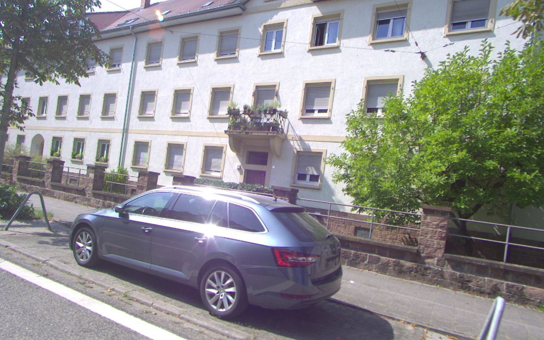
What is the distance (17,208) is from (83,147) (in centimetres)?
1594

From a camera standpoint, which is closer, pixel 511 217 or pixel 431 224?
pixel 431 224

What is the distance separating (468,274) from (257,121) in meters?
11.8

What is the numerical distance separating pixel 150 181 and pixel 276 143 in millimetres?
6103

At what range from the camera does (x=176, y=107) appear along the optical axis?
19658mm

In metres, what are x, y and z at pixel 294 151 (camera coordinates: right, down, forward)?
(1.00, -0.79, 15.81)

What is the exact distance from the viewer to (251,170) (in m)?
16.8

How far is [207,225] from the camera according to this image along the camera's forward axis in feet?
14.4

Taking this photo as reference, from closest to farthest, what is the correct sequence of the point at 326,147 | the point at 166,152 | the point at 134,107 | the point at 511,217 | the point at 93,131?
the point at 511,217
the point at 326,147
the point at 166,152
the point at 134,107
the point at 93,131

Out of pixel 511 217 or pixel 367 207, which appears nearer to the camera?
pixel 367 207

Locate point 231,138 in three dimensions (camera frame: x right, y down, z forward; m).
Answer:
(-1.95, -1.42, 16.57)

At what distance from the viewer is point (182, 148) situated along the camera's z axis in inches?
754

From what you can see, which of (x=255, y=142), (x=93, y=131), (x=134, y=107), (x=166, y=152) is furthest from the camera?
(x=93, y=131)

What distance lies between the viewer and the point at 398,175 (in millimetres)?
9880

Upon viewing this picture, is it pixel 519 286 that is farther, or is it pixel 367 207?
pixel 367 207

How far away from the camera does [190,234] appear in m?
4.38

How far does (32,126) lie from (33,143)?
1310 mm

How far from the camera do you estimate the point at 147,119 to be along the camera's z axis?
2048 centimetres

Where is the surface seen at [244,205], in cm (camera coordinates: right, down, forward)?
(-35, 43, 433)

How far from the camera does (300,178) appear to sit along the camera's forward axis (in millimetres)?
15762

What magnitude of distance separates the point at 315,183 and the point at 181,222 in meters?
11.2

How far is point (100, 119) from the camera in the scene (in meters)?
22.6

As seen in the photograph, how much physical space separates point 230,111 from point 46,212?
352 inches
